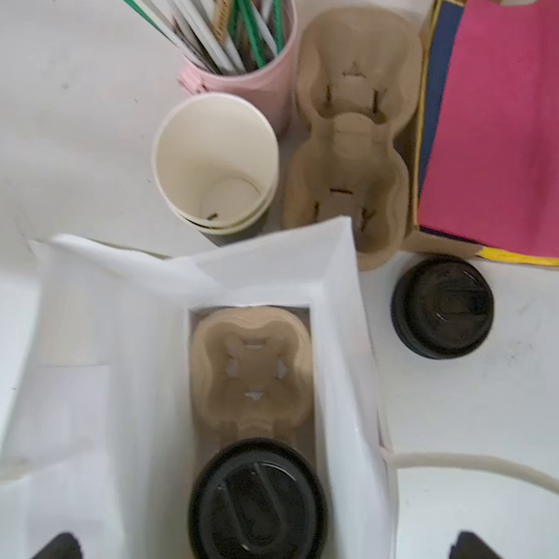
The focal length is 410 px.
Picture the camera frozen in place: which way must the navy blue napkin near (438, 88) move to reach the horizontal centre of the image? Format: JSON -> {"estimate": "left"}
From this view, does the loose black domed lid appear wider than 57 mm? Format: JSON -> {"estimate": true}
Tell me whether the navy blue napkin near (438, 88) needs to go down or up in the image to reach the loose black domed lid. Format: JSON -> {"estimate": "down"}
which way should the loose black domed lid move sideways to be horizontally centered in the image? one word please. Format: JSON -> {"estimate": "left"}
